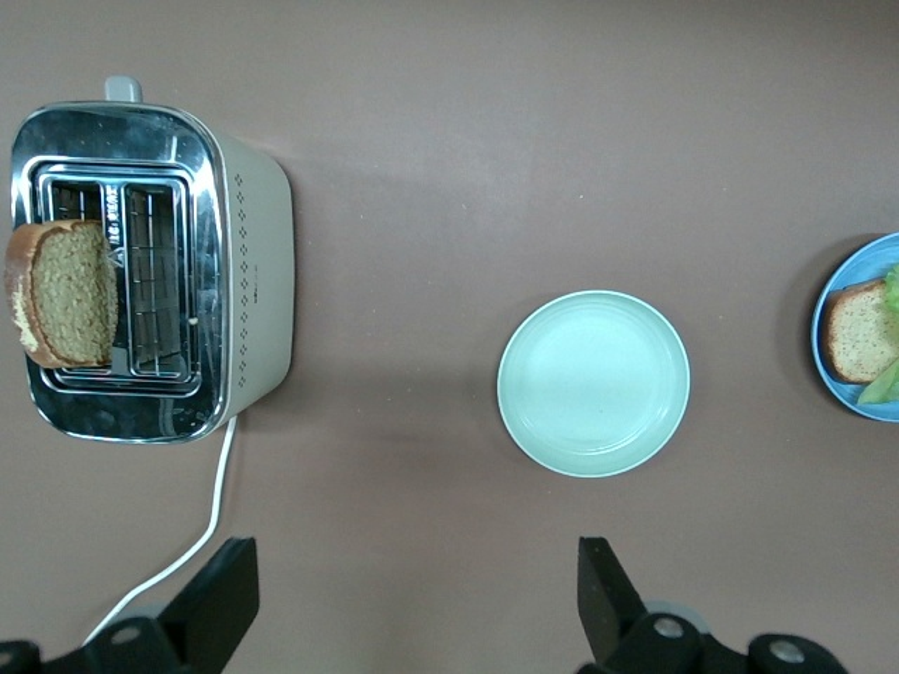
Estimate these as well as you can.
Which has the shorter real-world length, the bread slice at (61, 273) or the blue plate at (594, 368)?

The bread slice.

I need the toaster at the blue plate at (594, 368). Do I move it left or right in the picture?

Right.

To end up at the bread slice, should the blue plate at (594, 368) be nudged left or right?

Left.

Along the camera's depth axis, is the toaster closer or farther than the blue plate at (594, 368)?

Closer.

quick depth q: does the bread slice need to go farther from the cam or closer to the cam to get to the blue plate at (594, 368)?

Farther.

With respect to the toaster, does the blue plate at (594, 368) appear down or up in the frame?

Down.

